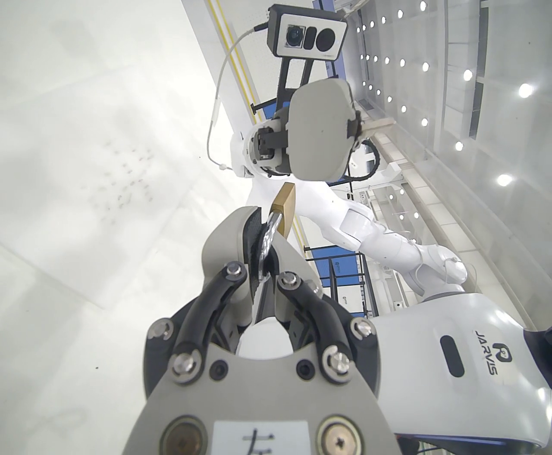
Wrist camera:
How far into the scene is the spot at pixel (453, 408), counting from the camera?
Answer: Close to 31 centimeters.
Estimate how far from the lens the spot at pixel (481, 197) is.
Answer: The depth is 487 centimeters.
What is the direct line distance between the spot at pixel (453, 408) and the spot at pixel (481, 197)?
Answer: Just about 691 centimeters.
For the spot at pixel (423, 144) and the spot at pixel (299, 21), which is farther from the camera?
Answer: The spot at pixel (423, 144) is more distant.
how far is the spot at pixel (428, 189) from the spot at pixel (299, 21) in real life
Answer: Best guess: 773 centimeters.
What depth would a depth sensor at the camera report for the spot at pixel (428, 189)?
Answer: 610 centimeters.
